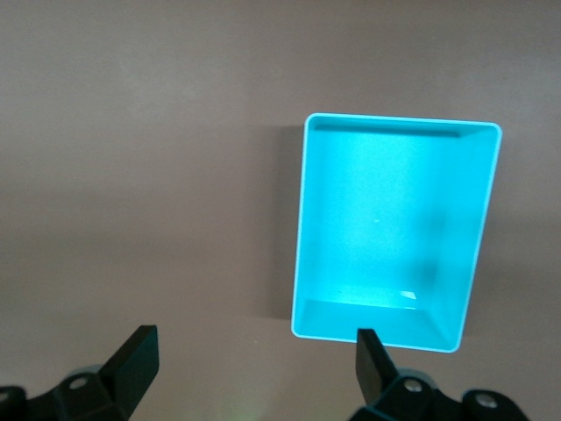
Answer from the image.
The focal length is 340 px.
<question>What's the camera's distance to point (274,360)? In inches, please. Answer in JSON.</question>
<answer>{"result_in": 24.9}</answer>
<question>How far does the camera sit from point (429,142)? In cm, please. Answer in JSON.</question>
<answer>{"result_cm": 51.6}</answer>
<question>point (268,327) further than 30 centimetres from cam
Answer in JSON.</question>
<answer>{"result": true}</answer>
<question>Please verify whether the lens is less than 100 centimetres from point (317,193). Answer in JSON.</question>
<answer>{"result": true}</answer>
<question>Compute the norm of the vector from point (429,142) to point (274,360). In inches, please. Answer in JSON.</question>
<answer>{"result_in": 18.4}</answer>
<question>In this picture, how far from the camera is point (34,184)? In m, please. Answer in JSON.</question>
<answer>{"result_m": 0.602}</answer>
